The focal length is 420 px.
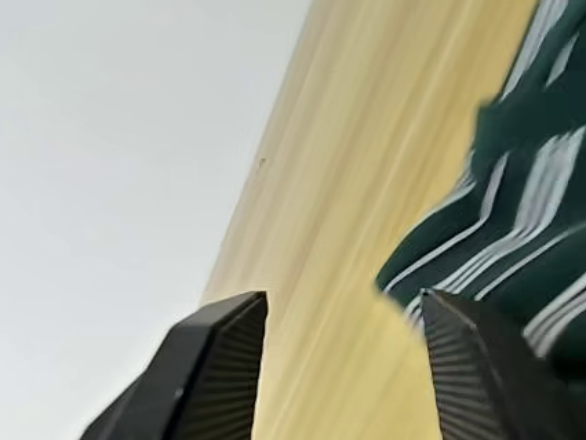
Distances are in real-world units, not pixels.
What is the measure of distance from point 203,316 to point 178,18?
0.48m

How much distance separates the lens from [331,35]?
1.437 feet

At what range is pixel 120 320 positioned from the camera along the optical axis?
55.4 cm

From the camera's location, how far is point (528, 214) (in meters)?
0.13

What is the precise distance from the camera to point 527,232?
0.410 ft

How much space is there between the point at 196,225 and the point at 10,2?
0.937 feet

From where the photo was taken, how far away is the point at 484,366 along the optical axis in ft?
0.20

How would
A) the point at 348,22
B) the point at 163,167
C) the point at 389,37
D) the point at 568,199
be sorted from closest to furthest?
1. the point at 568,199
2. the point at 389,37
3. the point at 348,22
4. the point at 163,167

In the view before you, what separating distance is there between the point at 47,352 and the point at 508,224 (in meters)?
0.58

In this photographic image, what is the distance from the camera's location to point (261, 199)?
1.619 ft

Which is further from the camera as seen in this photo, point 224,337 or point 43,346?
point 43,346

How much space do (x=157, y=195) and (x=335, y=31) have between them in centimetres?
27.8

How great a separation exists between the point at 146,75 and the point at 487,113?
0.42 meters

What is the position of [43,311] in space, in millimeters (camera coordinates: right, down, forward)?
(-299, 111, 527)

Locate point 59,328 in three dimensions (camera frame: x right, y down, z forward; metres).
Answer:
(-0.286, 0.136, 0.536)

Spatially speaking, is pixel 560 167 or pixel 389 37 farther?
pixel 389 37

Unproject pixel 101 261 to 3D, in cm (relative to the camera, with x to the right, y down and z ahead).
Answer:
(-23.1, 5.2, 53.0)

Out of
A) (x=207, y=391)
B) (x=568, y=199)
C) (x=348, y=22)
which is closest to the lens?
(x=207, y=391)

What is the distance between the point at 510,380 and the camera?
5.8 centimetres

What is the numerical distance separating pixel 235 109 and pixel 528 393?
50.8 centimetres

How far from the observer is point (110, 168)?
20.00 inches

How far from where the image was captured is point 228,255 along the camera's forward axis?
21.56 inches

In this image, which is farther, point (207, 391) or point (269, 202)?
point (269, 202)
